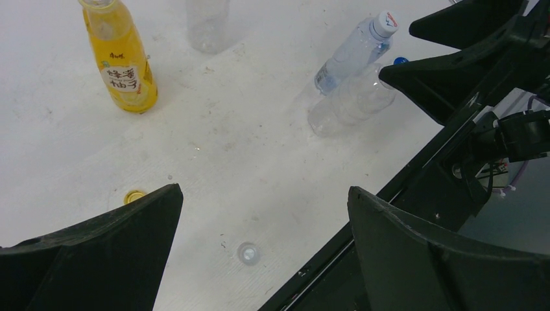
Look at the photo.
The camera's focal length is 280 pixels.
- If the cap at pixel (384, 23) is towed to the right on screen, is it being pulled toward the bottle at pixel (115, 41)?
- No
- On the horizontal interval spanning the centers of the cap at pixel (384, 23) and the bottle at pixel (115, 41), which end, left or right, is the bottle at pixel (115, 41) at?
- Left
